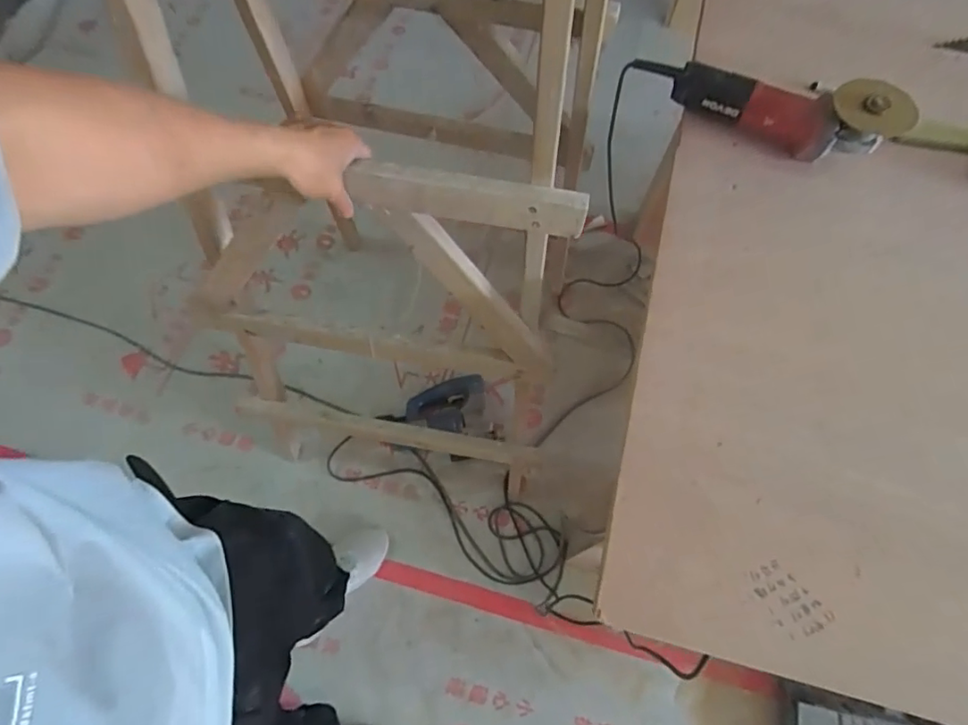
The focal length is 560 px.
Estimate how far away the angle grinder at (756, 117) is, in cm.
73.2
